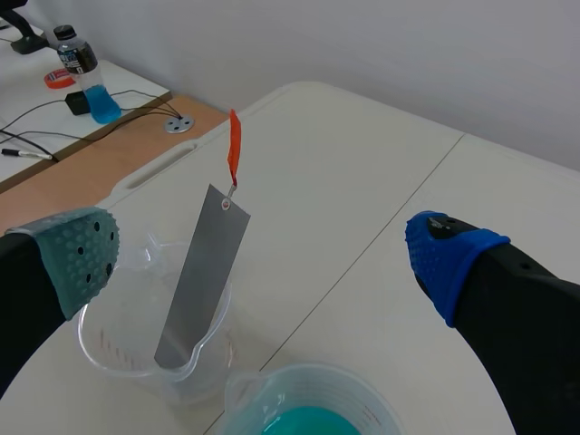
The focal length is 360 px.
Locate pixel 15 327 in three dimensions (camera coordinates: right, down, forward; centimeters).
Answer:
(-6.0, 2.4, 7.6)

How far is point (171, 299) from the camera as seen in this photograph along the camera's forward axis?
275 millimetres

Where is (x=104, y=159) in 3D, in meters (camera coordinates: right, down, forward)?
(-0.442, -0.129, 0.817)

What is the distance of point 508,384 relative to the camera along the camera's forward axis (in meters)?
0.075

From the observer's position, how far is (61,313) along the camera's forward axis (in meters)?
0.088

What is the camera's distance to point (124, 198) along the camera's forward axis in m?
0.409

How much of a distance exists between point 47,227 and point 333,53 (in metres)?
0.592

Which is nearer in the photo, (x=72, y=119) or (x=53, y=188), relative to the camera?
(x=53, y=188)

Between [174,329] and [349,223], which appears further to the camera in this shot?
[349,223]

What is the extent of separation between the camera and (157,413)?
25.6 centimetres

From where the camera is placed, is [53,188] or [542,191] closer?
[542,191]

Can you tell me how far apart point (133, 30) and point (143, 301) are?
932 mm

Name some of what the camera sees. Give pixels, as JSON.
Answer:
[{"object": "clear beaker", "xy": [110, 348]}]

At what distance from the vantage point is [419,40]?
19.26 inches

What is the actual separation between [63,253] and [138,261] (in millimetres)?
178

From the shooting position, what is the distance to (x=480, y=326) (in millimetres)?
83

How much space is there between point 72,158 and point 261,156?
62.0cm

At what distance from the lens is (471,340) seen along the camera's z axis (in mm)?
87
